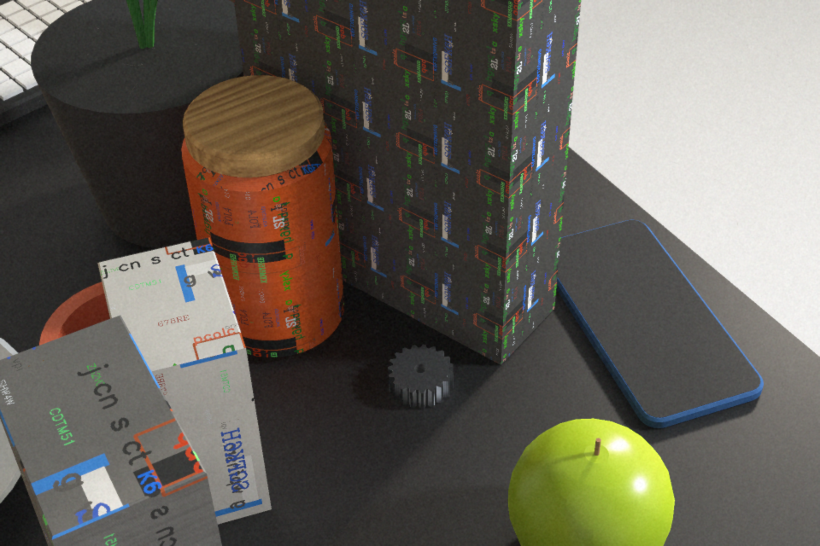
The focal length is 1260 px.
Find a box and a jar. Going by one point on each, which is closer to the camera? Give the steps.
Box: pixel (196, 363), depth ≈ 57.3 cm
Jar: pixel (267, 208), depth ≈ 65.6 cm
Comparison: 57.3 < 65.6
Closer to the camera: box
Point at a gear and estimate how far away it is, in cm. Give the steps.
Location: (420, 376)
Opposite edges: (388, 377), (453, 377)
Span in pixels = 453 − 388 = 65 px
Physical span ≈ 3.7 cm
Depth = focal length × physical span ÷ span in pixels = 1260 × 3.7 ÷ 65 = 71.7 cm
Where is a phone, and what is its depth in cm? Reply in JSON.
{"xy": [652, 326], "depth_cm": 74.3}
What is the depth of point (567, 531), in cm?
58.3
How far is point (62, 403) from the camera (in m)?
0.49
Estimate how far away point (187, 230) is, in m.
0.80
